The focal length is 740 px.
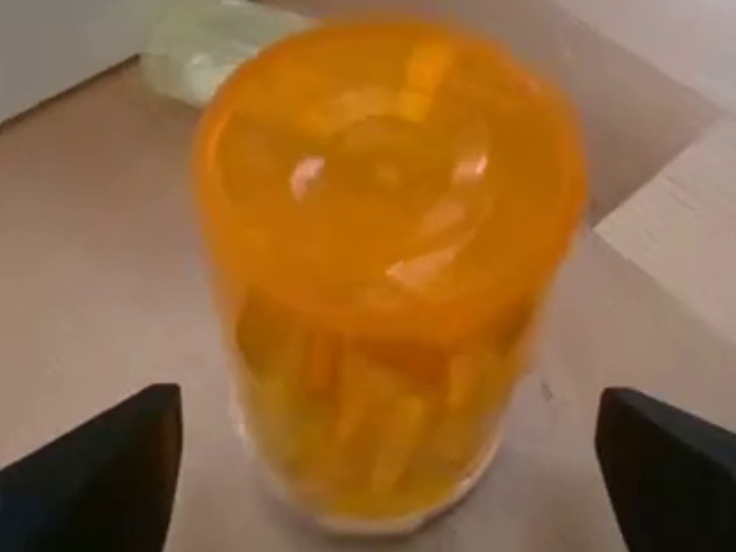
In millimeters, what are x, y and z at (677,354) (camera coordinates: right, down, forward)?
(56, 14, 136)

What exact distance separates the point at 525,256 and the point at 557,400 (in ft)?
0.219

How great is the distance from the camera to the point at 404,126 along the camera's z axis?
0.077 meters

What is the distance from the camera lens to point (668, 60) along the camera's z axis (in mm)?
176

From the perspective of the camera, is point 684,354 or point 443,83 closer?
point 443,83

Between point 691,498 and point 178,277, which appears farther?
point 178,277

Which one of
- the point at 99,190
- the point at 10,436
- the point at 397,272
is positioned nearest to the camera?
the point at 397,272

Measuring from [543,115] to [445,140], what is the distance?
0.011 meters

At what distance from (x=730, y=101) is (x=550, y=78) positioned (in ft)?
0.130

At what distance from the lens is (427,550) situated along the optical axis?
0.383 feet

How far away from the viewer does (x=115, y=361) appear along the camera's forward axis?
132 mm

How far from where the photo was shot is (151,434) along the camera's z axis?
0.289 ft

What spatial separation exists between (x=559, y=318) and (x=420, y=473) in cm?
5.2

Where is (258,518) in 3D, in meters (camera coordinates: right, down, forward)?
(-0.018, 0.039, 0.118)

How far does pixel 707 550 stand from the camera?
0.082 m

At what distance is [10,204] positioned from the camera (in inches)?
5.88

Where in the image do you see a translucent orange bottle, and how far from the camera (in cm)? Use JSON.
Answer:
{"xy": [386, 268], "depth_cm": 7.0}

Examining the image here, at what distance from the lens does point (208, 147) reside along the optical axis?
3.03 inches
